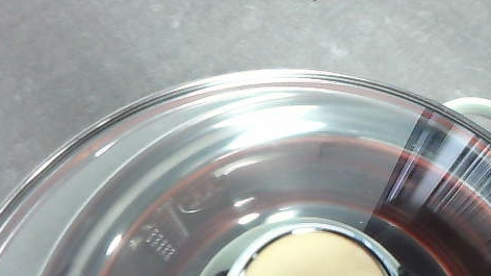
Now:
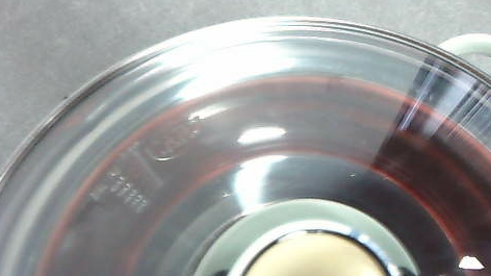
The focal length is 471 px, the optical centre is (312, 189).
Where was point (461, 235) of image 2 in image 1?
[459, 271]
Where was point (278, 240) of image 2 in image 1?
moved
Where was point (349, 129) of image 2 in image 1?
[357, 180]
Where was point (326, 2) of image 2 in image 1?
[333, 62]
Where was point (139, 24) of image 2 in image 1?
[165, 83]
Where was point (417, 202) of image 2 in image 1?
[419, 244]
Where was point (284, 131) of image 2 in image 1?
[298, 184]
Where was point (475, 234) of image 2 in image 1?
[472, 269]
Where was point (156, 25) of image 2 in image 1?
[180, 84]
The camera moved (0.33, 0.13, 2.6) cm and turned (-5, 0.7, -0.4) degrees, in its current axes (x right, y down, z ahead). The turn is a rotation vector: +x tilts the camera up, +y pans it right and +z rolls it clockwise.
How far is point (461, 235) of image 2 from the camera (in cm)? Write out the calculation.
Same point in image 1: (459, 271)
Lens distortion: small
Without the rotation = (459, 271) rotated by (5, -0.7, 0.4) degrees = (451, 230)
Disparity in x = 451 - 461 = -10 px
Pixels from centre = 451 - 312 = 139 px
Depth = (focal length * move right - pixels from centre * move ahead) / disparity = (471 * 0.33 - 139 * 2.6) / (-10) = (155.43 - 361.4) / (-10) = -205.97 / (-10) = 20.6 cm
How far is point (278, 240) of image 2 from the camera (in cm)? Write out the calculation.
Same point in image 1: it moved, so can't triangulate
Depth ~ 11.5 cm
